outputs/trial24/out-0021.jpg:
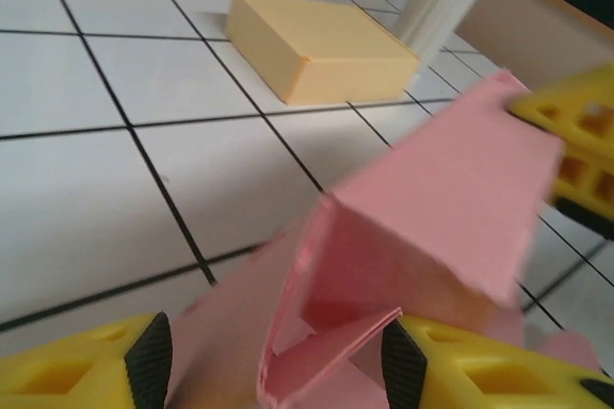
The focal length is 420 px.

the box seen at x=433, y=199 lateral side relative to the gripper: right
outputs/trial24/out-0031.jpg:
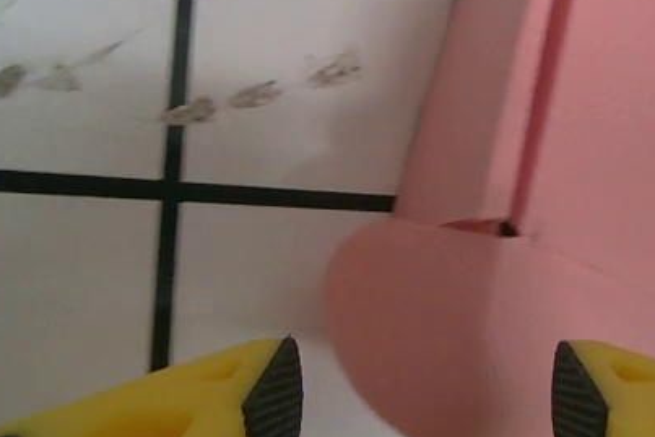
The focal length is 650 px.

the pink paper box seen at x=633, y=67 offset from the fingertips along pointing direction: 6 cm
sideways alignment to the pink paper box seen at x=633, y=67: right 5 cm
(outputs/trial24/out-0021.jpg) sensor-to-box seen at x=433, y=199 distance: 10 cm
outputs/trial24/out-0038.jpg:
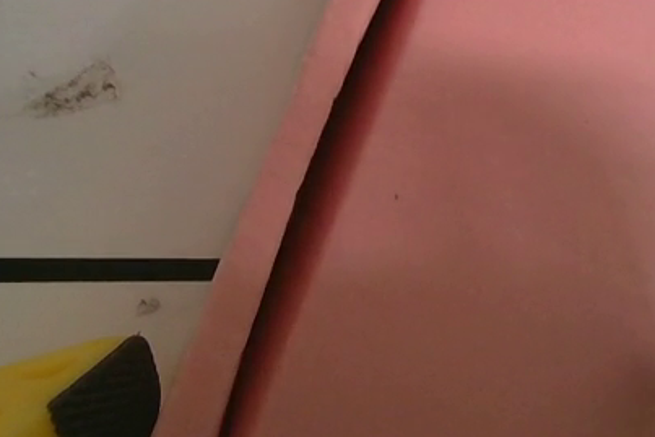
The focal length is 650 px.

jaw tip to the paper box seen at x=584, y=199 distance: 3 cm
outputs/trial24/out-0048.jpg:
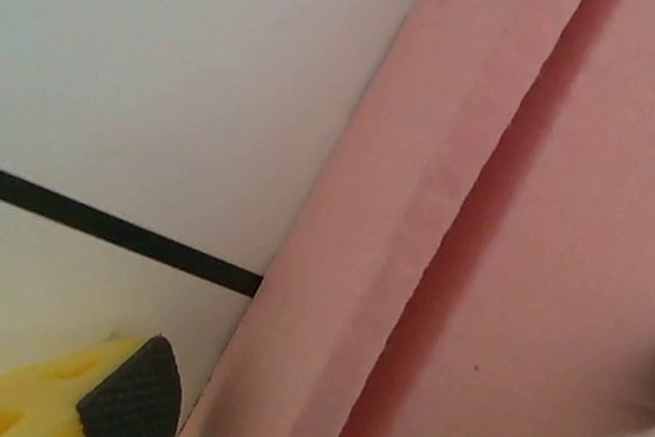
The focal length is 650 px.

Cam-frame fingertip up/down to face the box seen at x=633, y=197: up
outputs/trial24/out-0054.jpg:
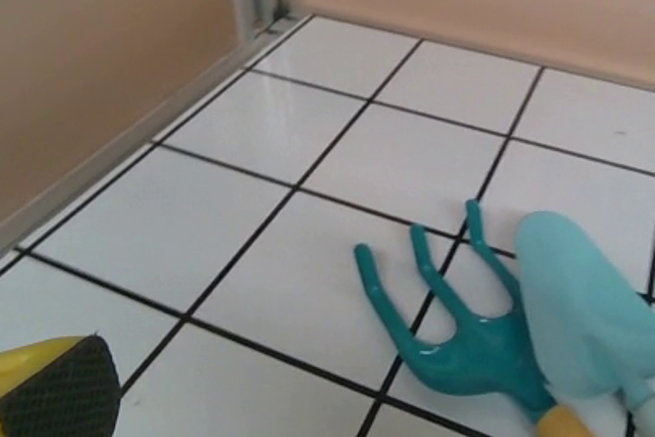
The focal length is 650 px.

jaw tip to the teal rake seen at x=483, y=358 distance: 19 cm
